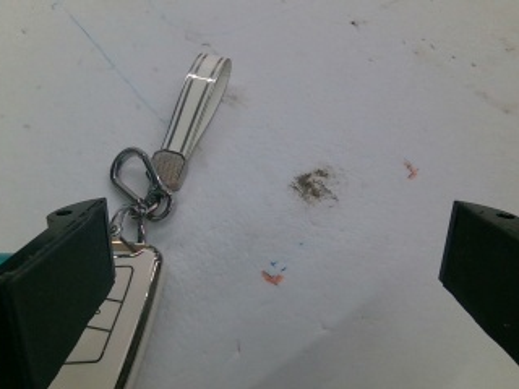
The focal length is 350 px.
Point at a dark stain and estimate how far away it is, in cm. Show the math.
Position in the image: (308, 183)
Edges: (294, 190), (330, 184)
Span in pixels = sqrt((330 - 294)^2 + (190 - 184)^2) = 36 px
Actual span ≈ 1.9 cm
Depth = focal length * actual span / span in pixels = 350 * 1.9 / 36 = 18.5 cm
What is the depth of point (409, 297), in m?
0.150
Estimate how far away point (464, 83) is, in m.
0.233
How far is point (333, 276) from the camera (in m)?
0.153
